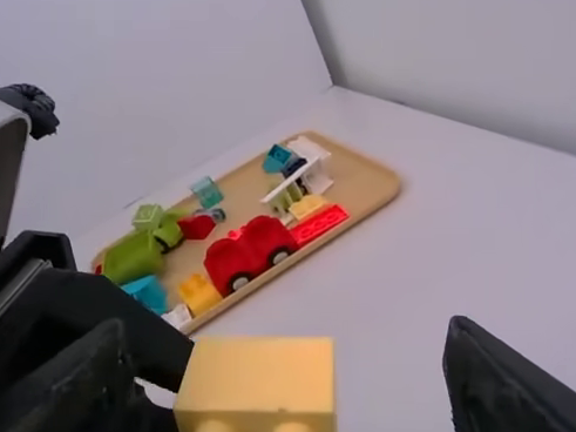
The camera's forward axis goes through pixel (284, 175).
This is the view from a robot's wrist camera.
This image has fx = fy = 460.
Operator: Estimate the position of the red wheeled car with respect to the gripper's fingertips: three numbers x, y, z in mm, camera axes x right, y down, z forward.
Robot: [-53, 55, 390]
